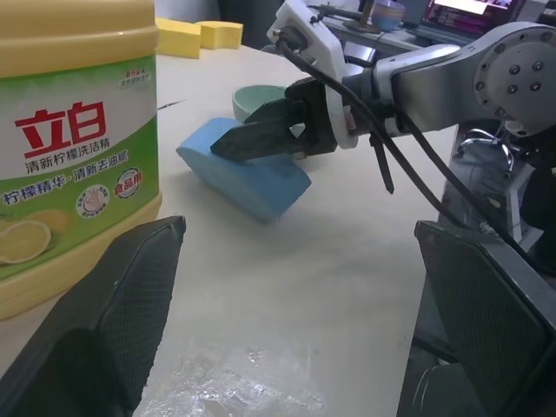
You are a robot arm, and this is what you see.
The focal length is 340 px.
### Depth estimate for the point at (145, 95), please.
191 millimetres.

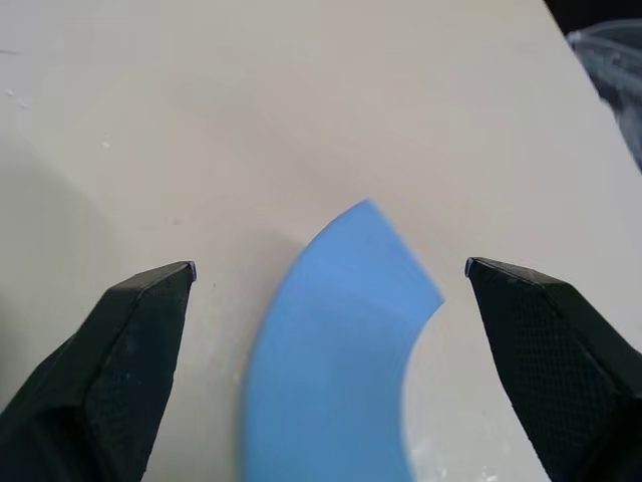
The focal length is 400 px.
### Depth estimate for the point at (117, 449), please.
62 millimetres.

